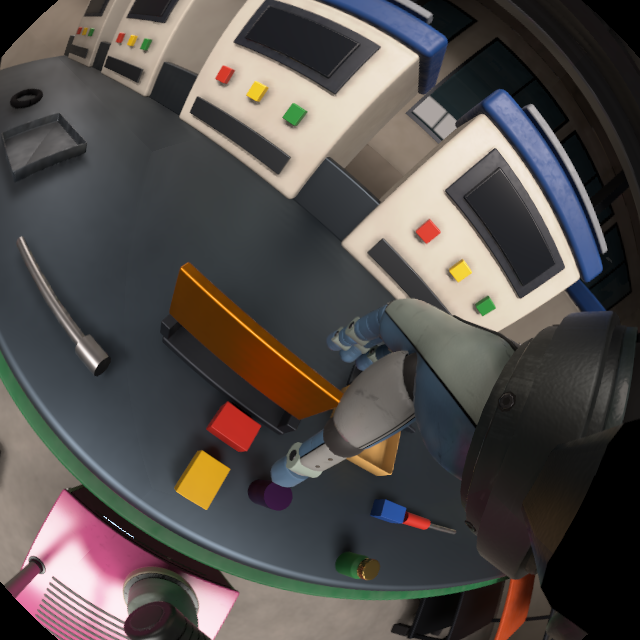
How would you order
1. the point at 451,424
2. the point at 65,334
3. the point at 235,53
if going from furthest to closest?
the point at 235,53 → the point at 65,334 → the point at 451,424

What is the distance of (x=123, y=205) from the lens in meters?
0.50

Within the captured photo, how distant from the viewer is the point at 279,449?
480mm

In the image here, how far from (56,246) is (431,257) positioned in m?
1.26

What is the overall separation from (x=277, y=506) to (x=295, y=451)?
0.36m

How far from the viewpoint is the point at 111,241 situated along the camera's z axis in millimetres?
442

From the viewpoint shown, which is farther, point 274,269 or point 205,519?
point 274,269

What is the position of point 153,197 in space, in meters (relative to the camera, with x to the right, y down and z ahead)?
(-0.510, -0.375, 0.579)

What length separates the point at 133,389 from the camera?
358 mm

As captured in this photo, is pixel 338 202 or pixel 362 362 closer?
pixel 362 362

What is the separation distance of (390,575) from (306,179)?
1444mm

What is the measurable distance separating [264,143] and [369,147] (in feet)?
10.07

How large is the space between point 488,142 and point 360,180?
10.737 ft

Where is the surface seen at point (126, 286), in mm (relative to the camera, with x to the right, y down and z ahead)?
(-428, -74, 432)

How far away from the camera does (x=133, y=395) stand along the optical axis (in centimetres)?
35.3

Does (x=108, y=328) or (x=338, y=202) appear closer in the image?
(x=108, y=328)

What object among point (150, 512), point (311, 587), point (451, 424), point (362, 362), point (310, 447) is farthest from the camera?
point (311, 587)

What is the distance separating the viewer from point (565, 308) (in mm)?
1032

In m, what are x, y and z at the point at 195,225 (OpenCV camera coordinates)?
(-0.367, -0.279, 0.636)

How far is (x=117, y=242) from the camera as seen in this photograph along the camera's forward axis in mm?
453

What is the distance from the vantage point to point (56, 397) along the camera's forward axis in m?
0.24

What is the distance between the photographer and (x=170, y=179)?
2.146ft

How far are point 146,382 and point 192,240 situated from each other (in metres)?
0.41
